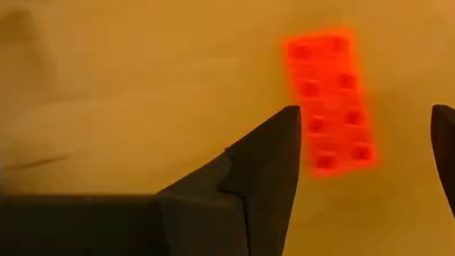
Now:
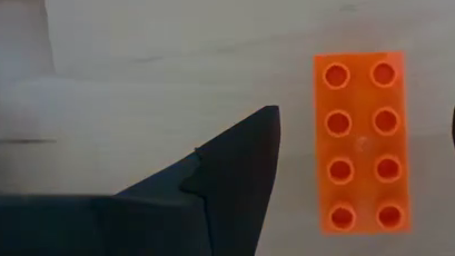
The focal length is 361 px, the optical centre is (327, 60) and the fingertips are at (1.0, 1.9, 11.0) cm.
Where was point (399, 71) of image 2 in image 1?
[351, 43]
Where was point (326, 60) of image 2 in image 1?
[291, 43]
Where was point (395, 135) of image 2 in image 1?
[353, 87]
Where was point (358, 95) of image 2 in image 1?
[320, 64]
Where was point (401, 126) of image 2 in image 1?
[359, 84]
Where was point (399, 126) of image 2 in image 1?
[358, 84]
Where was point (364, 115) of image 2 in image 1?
[327, 78]
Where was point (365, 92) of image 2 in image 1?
[325, 61]
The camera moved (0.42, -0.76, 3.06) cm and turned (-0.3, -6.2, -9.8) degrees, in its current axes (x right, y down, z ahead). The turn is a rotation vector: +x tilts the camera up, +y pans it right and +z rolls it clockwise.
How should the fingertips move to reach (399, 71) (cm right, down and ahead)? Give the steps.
Match in image 1: (351, 43)
Lens distortion: small
Corrected for the turn = (351, 43) rotated by (0.3, 6.2, 9.8) degrees = (393, 49)
Shift in y = 49 - 71 = -22 px
Pixels from centre = 49 - 60 = -11 px
Depth = (focal length * move down - pixels from centre * move ahead) / shift = (361 * (-0.76) - (-11) * 3.06) / (-22) = (-274.36 - (-33.66)) / (-22) = -240.7 / (-22) = 10.9 cm
Right of the camera = (x - centre x) * depth / focal length = (399 - 327) * 10.9 / 361 = 2.2 cm
Down from the camera = (y - centre y) * depth / focal length = (71 - 60) * 10.9 / 361 = 0.3 cm
From the fingertips = (right, down, depth) - fingertips = (2.2, 0.3, 10.9) - (1.0, 1.9, 11.0) = (1.2, -1.6, -0.1) cm
Between the fingers? maybe
